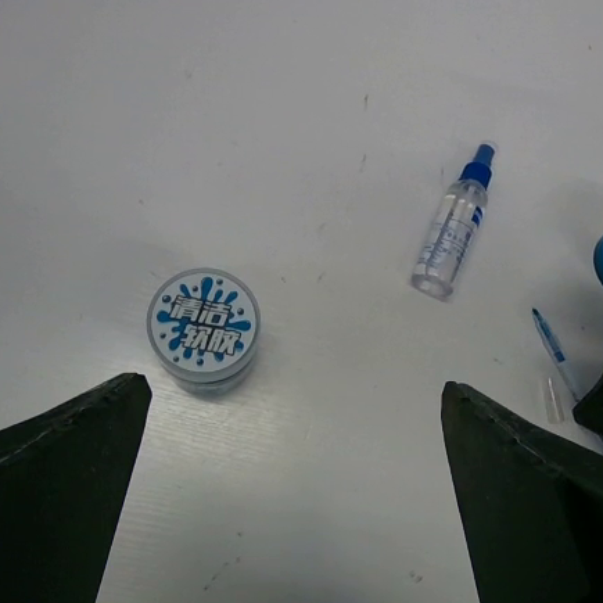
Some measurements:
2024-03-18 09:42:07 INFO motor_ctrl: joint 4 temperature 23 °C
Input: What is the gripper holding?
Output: Nothing that can be seen.
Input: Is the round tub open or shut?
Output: The round tub is shut, with its lid on.
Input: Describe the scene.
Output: A pale, slightly marked surface is seen from above, with two dark gripper fingers at the lower edges. A round tub with a blue splash design and Chinese writing sits on the left, and a clear spray bottle with a blue top lies on the right. A pen, its clear cap and part of a blue object are near the right edge.
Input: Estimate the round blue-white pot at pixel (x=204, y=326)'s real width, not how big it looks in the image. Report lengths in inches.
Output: 2.4 inches
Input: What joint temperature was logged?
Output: The logged temperature for joint 4 was 23 °C.
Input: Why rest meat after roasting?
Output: Resting lets the juices settle, so less is lost when the meat is carved.
